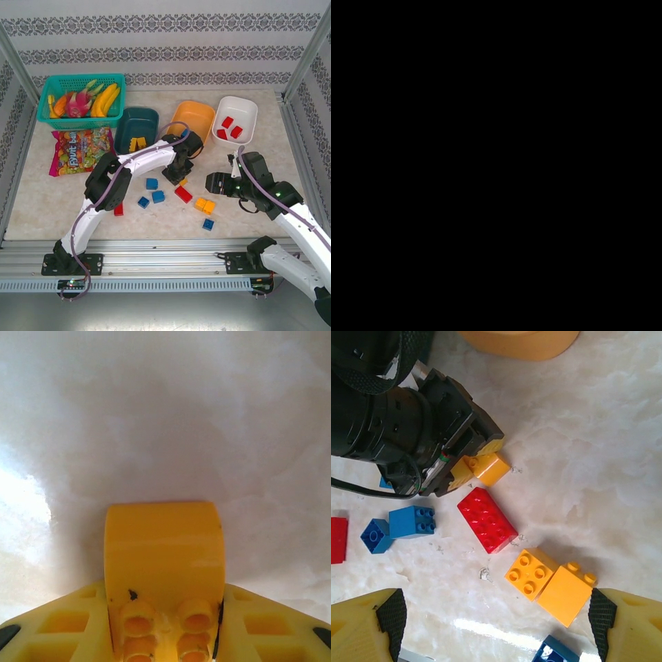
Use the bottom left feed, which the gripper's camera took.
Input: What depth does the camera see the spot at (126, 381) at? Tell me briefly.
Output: It's roughly 66 mm from the lens.
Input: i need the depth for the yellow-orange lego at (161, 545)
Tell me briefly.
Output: Estimated at 73 mm.
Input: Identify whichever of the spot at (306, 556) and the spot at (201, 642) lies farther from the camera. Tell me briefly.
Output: That would be the spot at (306, 556).
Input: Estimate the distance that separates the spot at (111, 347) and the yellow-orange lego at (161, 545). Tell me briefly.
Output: 50 mm
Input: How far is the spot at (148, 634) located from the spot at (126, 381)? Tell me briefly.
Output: Around 69 mm.
